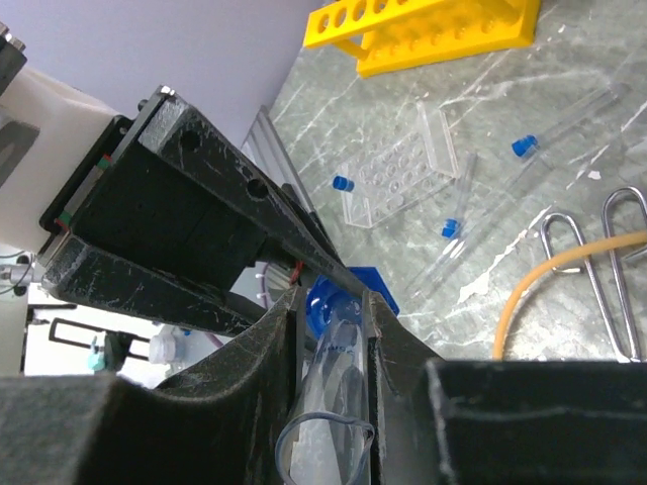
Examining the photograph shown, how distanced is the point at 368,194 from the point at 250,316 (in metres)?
0.342

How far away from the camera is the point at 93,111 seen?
16.1 centimetres

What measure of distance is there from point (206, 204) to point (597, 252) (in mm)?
255

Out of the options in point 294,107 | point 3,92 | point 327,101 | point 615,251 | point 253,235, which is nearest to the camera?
point 3,92

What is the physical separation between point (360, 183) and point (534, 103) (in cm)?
22.4

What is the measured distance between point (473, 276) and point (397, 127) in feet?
0.646

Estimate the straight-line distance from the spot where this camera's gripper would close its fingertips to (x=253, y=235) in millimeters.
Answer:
79

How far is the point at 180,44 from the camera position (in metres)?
0.655

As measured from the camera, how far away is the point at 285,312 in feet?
0.368

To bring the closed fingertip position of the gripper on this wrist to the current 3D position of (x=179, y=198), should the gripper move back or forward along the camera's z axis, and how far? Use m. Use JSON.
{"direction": "forward", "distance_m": 0.032}

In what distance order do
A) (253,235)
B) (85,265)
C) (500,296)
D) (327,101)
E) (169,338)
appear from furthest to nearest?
(169,338) → (327,101) → (500,296) → (253,235) → (85,265)

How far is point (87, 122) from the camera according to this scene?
161 mm

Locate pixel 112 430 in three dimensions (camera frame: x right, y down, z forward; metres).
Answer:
(-0.015, 0.014, 0.033)

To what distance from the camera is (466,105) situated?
40.9 cm

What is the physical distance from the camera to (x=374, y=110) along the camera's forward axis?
1.722 ft

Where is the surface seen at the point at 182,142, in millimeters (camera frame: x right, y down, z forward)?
(-50, -35, 160)

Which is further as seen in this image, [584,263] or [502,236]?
[502,236]

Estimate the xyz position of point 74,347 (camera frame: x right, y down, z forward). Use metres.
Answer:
(-1.385, 0.583, 2.536)

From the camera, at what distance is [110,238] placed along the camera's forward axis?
0.171m

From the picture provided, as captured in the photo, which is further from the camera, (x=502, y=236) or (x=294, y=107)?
(x=294, y=107)

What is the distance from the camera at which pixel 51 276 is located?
155 millimetres

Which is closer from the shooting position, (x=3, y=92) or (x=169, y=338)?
(x=3, y=92)

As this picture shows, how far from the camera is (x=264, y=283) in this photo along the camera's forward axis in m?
0.669

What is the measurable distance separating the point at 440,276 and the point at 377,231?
0.106m

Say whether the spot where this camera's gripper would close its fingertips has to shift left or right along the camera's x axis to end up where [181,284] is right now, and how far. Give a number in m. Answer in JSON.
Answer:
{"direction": "left", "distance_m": 0.061}

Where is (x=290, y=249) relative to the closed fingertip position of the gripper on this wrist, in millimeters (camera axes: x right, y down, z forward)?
(-19, -15, 36)
